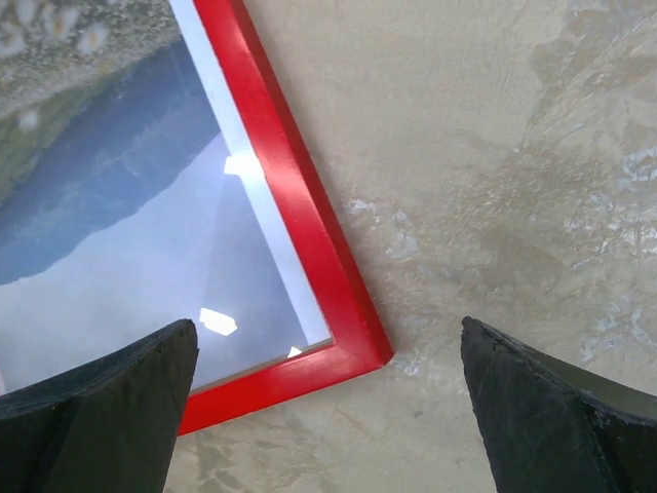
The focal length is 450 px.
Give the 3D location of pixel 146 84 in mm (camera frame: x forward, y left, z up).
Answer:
(279, 114, 101)

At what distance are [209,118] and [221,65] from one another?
3.1cm

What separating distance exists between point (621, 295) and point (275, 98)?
19.1 cm

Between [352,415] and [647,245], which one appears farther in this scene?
[352,415]

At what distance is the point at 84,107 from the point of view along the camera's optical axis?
0.301m

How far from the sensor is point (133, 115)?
0.931 ft

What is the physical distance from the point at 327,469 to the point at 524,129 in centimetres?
20.6

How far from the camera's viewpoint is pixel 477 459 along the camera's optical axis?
0.711ft

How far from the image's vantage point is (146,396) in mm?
106

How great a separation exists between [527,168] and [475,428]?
0.416 ft

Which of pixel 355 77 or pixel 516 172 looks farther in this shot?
pixel 355 77

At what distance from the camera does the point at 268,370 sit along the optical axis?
248 millimetres

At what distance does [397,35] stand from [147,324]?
0.759ft

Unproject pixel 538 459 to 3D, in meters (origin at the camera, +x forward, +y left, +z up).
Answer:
(0.091, -0.044, -0.045)

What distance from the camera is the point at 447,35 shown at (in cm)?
21.1

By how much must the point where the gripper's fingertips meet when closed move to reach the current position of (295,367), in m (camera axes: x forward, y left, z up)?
(0.092, 0.017, -0.037)

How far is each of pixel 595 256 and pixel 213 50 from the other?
0.227 meters

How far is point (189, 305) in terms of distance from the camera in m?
0.280

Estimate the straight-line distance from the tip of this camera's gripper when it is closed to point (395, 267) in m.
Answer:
0.088

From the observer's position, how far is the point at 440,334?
220 millimetres

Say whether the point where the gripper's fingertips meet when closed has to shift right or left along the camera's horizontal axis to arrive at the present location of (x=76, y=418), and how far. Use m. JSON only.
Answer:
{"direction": "left", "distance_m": 0.044}

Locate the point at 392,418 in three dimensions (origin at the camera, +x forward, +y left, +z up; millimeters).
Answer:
(233, -34, -91)

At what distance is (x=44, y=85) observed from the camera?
0.316m

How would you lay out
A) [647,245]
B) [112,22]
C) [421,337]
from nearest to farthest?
[647,245] → [421,337] → [112,22]

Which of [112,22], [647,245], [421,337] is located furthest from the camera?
[112,22]

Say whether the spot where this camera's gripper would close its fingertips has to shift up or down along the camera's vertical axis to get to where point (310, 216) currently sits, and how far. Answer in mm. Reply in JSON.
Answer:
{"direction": "up", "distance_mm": 44}

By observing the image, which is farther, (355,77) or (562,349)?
(355,77)
